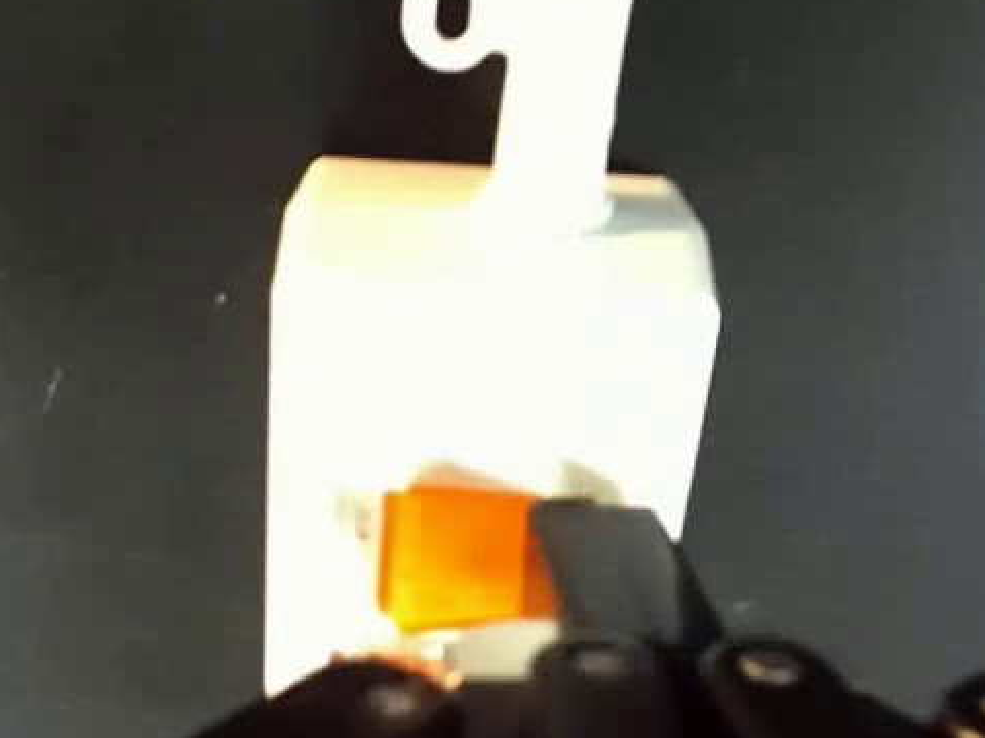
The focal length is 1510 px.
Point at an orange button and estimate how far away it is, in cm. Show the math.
Location: (458, 558)
Opposite edges: (453, 479), (469, 630)
Size in the image = √((469 - 453)² + (630 - 479)²) = 152 px
Physical size ≈ 1.8 cm
Distance from the camera = focal length × physical size / size in the image = 1510 × 1.8 / 152 = 17.9 cm
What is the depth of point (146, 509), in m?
0.228
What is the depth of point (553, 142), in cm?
17.2
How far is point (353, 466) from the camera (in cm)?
18.0
